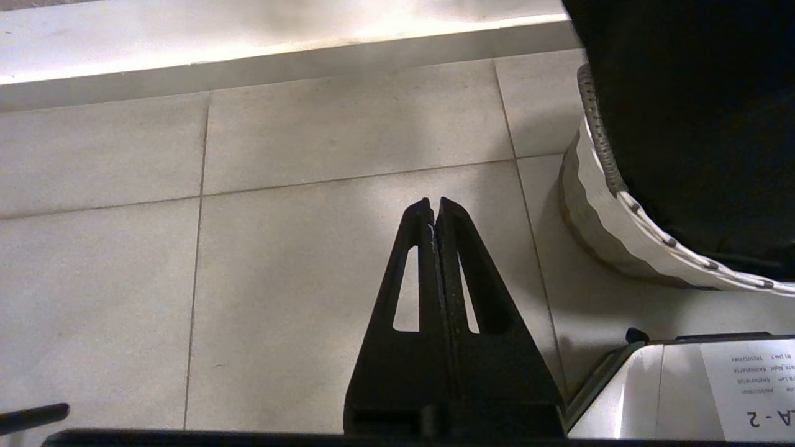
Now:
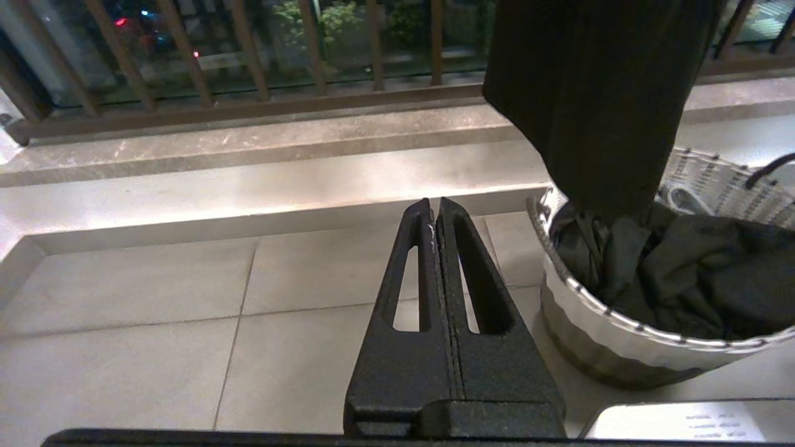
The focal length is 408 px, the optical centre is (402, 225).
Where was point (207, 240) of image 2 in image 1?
[145, 96]
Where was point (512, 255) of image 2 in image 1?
[525, 114]
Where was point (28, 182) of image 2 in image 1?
out of view
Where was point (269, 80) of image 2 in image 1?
out of view
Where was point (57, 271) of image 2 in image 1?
out of view
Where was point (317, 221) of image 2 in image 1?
[282, 69]
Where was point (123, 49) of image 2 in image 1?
out of view
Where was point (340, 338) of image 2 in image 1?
[321, 222]
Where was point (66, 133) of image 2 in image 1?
out of view
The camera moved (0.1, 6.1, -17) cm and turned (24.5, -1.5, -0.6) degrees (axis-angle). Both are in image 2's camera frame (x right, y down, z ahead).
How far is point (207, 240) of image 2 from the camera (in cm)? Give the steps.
Same point in image 1: (145, 96)
Lens distortion: small
With the camera's turn undone = (145, 96) rotated by (-24.5, 1.5, 0.6) degrees = (170, 273)
Parallax in x = 170 − 207 = -37 px
Pixels from centre = 170 − 402 = -232 px
Depth = (focal length × move right − pixels from centre × move ahead) ÷ parallax = (408 × 0.1 − (-232) × (-17)) ÷ (-37) = (40.8 − 3944) ÷ (-37) = -3903.2 ÷ (-37) = 105.5 cm
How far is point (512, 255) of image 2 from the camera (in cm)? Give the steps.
Same point in image 1: (525, 114)
Lens distortion: small
With the camera's turn undone = (525, 114) rotated by (-24.5, 1.5, 0.6) degrees = (534, 293)
Parallax in y = 293 − 255 = 38 px
Pixels from centre = 293 − 225 = 68 px
Depth = (focal length × move down − pixels from centre × move ahead) ÷ parallax = (408 × 6.1 − 68 × (-17)) ÷ 38 = (2488.8 − (-1156)) ÷ 38 = 3644.8 ÷ 38 = 95.9 cm
